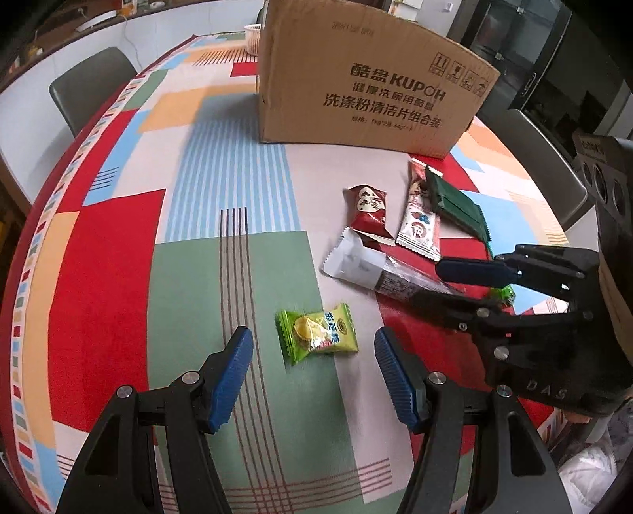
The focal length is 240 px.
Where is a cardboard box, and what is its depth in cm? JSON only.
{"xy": [348, 74], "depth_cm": 15.0}
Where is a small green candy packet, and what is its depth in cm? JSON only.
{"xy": [317, 332], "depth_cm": 12.3}
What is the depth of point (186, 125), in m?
0.212
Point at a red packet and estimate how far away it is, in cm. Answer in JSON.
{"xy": [370, 213], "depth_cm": 16.2}
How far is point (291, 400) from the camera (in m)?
0.117
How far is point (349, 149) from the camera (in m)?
0.226
